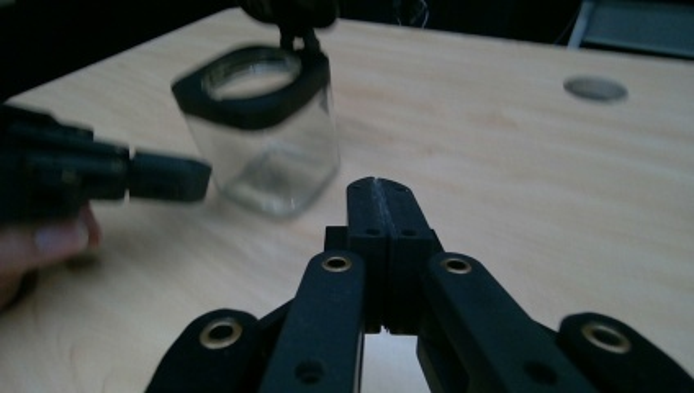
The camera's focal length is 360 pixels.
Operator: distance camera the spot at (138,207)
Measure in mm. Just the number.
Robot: 251
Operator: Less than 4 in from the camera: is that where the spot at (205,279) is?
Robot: no
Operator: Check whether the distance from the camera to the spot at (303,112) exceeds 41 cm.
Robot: no
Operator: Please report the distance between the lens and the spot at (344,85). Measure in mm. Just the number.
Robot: 358
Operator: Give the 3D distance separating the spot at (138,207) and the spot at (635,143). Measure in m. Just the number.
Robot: 0.36
